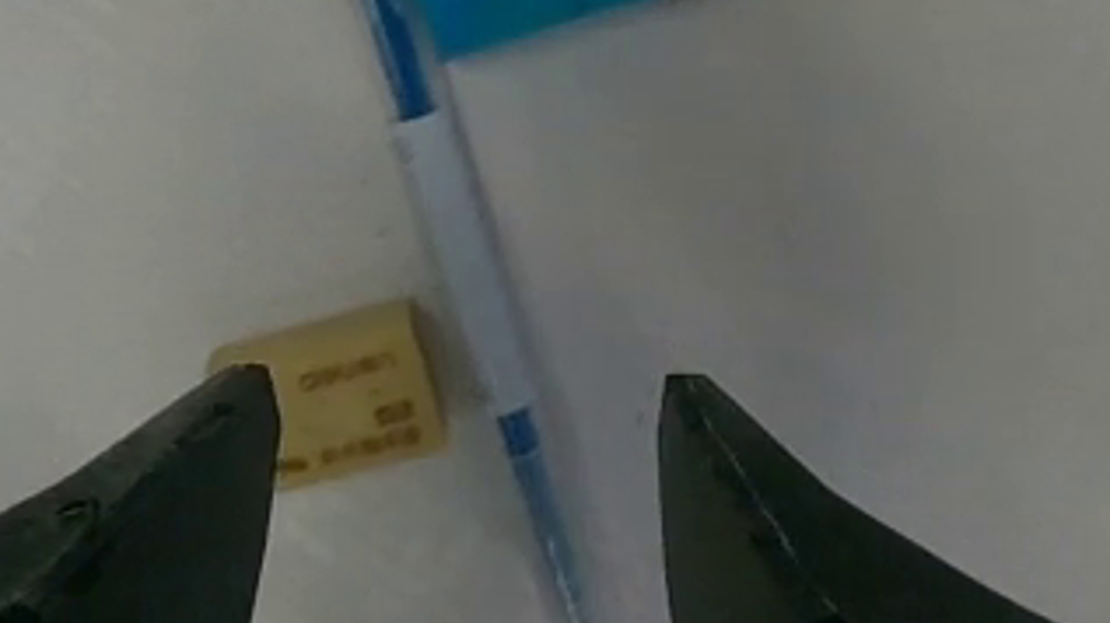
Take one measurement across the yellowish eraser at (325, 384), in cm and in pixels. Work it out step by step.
Real size ≈ 2.3 cm
Endpoints: (309, 325), (349, 473)
Size in pixels = √((349 - 309)² + (473 - 325)²) = 153 px
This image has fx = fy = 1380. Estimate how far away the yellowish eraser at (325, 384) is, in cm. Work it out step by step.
Depth = focal length · real size / size in pixels = 1380 · 2.3 / 153 = 20.7 cm
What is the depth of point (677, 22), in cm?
20.0
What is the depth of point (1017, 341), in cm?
21.9
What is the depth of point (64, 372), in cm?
21.2
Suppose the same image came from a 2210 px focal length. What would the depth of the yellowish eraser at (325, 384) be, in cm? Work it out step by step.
Depth = focal length · real size / size in pixels = 2210 · 2.3 / 153 = 33.2 cm
